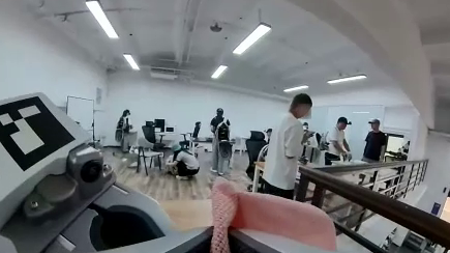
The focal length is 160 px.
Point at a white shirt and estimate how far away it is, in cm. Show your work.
Position in the image: (283, 148)
Opposite edges: (276, 187), (292, 114)
Span in the image = sqrt((292 - 276)^2 + (187 - 114)^2) = 75 px
Real span ≈ 68.9 cm
Distance = focal length * real span / span in the image = 160 * 68.9 / 75 = 147.0 cm
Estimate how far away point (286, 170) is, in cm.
135.8
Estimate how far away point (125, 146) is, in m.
4.982
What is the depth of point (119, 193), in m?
0.123
